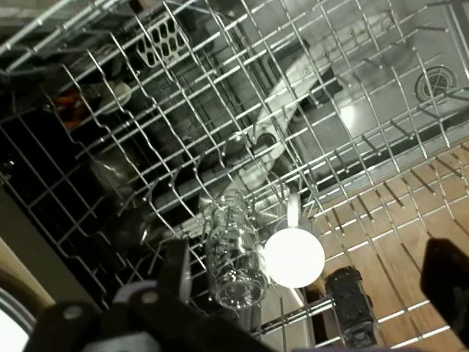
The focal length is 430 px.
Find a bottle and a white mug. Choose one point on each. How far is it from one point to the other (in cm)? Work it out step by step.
Bottle: pixel (234, 261), depth ≈ 53.5 cm
White mug: pixel (293, 258), depth ≈ 57.0 cm
Difference across the image ≈ 7.9 cm
Depth difference = 57.0 - 53.5 = 3.5 cm
Distance = √(difference across the image² + depth difference²) = √(7.9² + 3.5²) = 8.6 cm
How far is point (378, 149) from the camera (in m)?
0.62
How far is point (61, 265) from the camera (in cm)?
38.6
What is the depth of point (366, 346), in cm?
54.1
